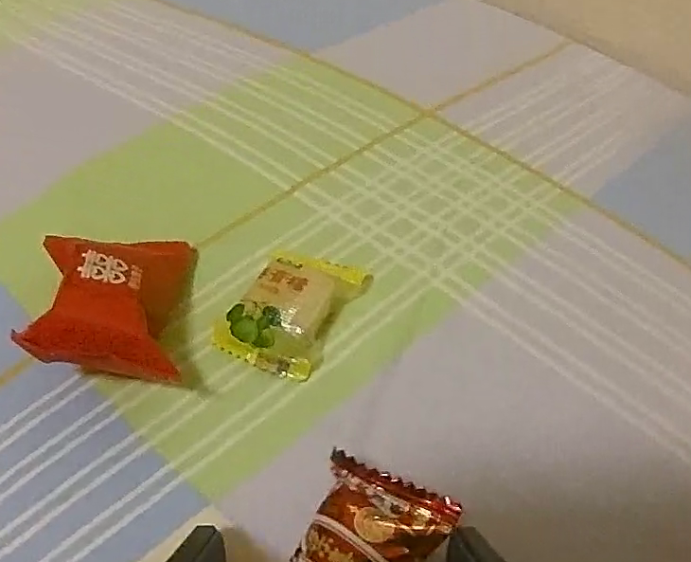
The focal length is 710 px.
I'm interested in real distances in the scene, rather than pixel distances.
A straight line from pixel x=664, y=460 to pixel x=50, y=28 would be 14 inches long.
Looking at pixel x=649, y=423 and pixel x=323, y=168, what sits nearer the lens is pixel x=649, y=423.
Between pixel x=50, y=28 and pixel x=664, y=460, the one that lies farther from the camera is pixel x=50, y=28.
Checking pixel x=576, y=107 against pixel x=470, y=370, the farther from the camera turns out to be pixel x=576, y=107.
